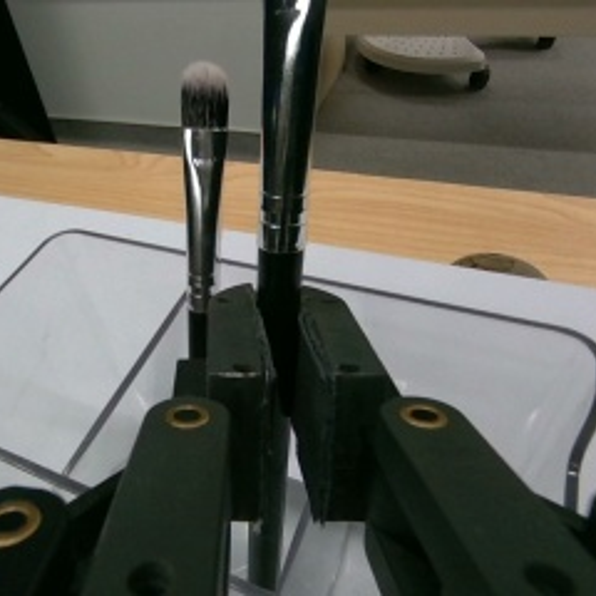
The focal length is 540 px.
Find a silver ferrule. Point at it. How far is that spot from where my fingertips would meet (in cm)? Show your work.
Where the fingertips would meet: at (267, 329), depth ≈ 11.2 cm
Silver ferrule: at (202, 140), depth ≈ 11.4 cm
Ahead = object depth - fingertip depth = 11.4 - 11.2 = 0.2 cm
Right of the fingertips ≈ -1.3 cm
Down from the fingertips ≈ -4.0 cm
Distance = √(ahead² + right² + down²) = √(0.2² + (-1.3)² + (-4.0)²) = 4.2 cm
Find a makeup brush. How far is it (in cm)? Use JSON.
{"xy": [204, 93], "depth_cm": 11.1}
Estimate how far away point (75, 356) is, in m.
0.15
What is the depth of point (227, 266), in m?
0.28
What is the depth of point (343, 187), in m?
0.34
